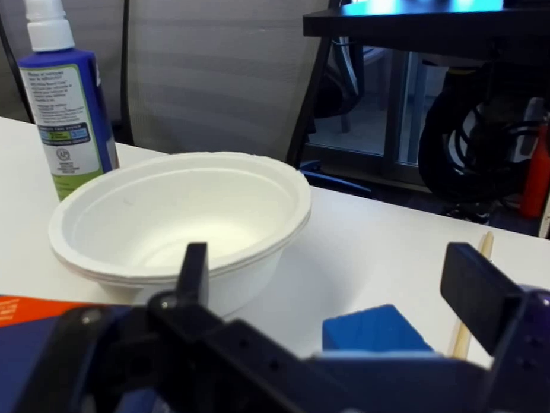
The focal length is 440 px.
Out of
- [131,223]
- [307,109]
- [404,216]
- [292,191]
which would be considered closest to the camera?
[292,191]

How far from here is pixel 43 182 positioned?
0.448m

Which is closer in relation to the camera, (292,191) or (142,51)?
(292,191)

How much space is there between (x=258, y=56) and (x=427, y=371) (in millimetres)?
570

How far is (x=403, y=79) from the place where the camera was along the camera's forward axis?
1815mm

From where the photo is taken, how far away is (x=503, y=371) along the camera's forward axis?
0.276ft

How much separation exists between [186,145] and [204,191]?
0.444 metres

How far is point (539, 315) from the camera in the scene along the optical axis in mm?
110

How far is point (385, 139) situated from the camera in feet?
6.374

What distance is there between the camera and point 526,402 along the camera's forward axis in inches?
2.99

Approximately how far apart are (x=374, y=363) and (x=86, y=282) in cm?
25.0

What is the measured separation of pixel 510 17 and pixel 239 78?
0.397m

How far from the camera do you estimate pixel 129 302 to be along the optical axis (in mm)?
211

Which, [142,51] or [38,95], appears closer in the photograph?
[38,95]

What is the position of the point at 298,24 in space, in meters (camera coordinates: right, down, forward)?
(0.030, -0.232, 0.560)

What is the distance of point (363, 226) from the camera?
0.351 meters

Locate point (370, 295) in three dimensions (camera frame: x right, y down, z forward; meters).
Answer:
(0.059, 0.056, 0.278)

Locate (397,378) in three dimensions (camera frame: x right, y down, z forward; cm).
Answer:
(2.5, 3.5, 9.2)

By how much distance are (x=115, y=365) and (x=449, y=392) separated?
7.7 cm

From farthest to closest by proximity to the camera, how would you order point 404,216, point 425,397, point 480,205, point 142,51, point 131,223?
point 142,51
point 480,205
point 404,216
point 131,223
point 425,397

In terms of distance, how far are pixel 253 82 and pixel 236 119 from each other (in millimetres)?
62

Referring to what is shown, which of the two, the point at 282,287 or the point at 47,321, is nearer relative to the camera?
the point at 47,321

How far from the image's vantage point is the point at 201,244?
0.149 metres
